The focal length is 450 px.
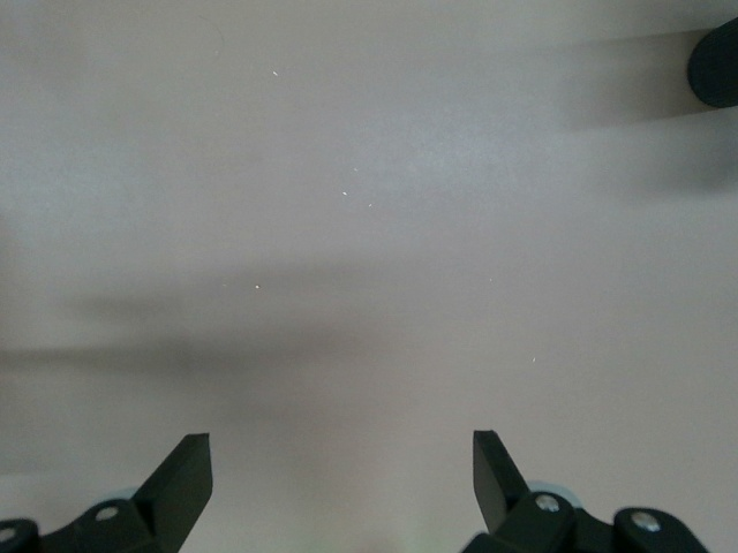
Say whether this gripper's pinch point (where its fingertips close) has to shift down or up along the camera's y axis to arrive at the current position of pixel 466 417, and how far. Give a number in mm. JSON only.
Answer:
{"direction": "down", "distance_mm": 137}

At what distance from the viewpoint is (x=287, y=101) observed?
56.2 cm

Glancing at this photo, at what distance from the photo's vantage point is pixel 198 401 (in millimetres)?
636

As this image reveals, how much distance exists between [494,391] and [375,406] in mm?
167

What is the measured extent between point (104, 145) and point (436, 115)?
16.99 inches

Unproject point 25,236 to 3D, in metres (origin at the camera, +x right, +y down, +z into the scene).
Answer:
(-0.470, -0.057, 0.601)

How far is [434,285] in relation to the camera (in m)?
0.597

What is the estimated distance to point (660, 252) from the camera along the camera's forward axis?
58.1 cm

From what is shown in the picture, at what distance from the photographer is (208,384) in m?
0.631

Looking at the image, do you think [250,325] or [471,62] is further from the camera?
[250,325]

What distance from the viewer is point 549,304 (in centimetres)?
59.8

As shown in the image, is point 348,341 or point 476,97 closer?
point 476,97

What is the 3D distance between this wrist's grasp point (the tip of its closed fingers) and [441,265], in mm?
447

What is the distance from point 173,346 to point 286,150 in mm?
313

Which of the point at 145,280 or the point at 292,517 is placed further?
the point at 292,517

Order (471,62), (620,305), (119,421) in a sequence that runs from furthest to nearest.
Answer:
1. (119,421)
2. (620,305)
3. (471,62)

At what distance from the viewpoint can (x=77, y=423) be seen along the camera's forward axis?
64.7 centimetres

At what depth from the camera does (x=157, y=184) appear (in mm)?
584

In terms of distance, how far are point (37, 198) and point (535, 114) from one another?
66.1cm

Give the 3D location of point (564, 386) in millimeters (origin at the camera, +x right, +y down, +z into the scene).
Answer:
(268, 151, 617)

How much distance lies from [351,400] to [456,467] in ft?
0.598

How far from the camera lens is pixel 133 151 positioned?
1.894ft

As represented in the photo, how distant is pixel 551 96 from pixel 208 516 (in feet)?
2.499

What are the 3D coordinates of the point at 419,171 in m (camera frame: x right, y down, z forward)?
(0.061, -0.138, 0.572)

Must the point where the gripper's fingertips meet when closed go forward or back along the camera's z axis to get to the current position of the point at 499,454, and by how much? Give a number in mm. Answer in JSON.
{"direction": "back", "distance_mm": 35}

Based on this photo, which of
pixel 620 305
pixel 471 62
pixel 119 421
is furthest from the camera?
pixel 119 421

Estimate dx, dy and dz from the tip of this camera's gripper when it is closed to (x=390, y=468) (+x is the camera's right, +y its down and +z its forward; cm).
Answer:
(3.8, 21.7, 48.2)
